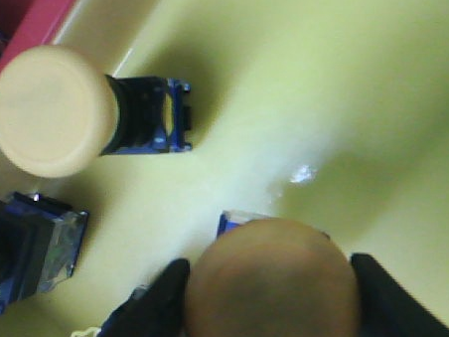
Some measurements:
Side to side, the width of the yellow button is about 0.04 meters.
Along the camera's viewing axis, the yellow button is 0.14 meters out.
